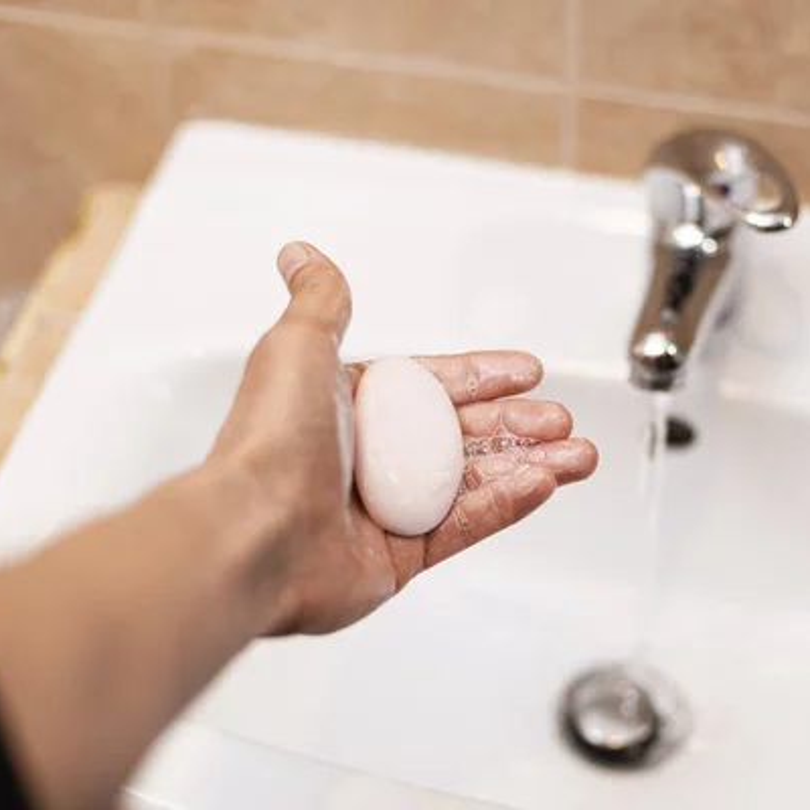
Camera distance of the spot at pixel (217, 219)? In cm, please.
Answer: 108.7 centimetres
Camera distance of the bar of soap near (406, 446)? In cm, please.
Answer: 89.3 centimetres
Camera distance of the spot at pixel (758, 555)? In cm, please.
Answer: 107.3 centimetres
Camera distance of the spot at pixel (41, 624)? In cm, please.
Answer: 71.6 centimetres
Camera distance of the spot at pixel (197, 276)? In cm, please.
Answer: 106.1 centimetres
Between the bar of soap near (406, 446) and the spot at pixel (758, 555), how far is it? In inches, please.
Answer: 9.8 inches
